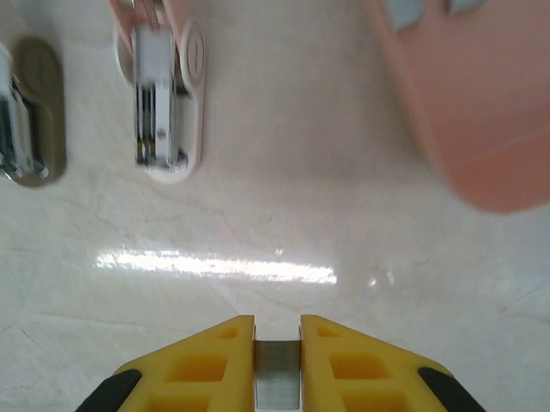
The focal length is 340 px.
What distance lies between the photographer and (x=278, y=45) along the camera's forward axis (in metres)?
0.14

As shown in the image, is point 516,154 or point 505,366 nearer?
point 516,154

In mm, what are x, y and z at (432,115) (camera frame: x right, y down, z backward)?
(68, -39, -141)

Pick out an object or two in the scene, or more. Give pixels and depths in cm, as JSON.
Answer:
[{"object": "staples", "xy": [277, 378], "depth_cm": 9.3}, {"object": "blurred tray", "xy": [464, 103], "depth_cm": 13.9}, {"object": "olive stapler", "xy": [30, 120], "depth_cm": 14.3}, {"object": "pink stapler", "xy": [159, 103], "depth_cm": 13.0}]

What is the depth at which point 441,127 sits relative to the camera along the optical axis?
5.58 inches

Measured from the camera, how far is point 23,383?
0.669 ft

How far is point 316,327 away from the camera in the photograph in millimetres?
81

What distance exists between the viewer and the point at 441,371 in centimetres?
6.2

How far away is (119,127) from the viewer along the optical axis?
15.5cm

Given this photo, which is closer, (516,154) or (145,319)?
(516,154)

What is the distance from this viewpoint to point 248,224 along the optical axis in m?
0.16

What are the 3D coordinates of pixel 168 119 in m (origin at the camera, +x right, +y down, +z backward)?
(-0.040, -0.034, -0.132)

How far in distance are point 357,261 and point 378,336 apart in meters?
0.04

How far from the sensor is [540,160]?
0.14 metres

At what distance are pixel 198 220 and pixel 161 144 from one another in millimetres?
44

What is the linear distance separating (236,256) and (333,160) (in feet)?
0.22

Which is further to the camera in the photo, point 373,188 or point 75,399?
point 75,399

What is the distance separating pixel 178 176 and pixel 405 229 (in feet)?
0.35
